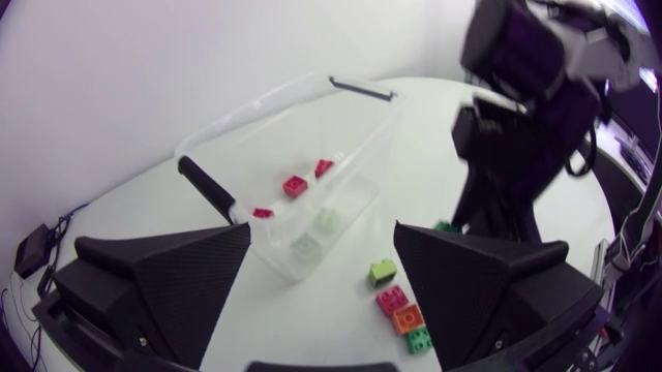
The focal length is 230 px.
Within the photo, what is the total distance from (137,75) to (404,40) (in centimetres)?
90.9

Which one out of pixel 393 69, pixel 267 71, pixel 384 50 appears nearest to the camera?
pixel 267 71

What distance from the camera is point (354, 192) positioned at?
29.4cm

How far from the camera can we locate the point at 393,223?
1.173ft

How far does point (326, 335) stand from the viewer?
237mm

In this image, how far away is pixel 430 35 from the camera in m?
0.853

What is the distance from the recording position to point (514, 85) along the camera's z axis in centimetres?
10.5

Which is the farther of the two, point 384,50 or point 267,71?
point 384,50

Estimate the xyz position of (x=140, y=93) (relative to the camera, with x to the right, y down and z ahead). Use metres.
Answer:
(-0.426, -0.177, 0.410)

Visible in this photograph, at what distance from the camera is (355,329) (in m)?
0.241

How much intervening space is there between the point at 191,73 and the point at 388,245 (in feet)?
1.819

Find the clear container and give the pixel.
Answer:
(364, 92)

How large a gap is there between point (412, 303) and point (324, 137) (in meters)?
0.336

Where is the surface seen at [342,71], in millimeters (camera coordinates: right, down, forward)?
(71, -319, 726)

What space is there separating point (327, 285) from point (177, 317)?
0.273 m

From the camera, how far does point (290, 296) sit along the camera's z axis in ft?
0.921

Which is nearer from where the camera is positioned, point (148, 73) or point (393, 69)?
point (148, 73)

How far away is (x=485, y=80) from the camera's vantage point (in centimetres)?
11.8
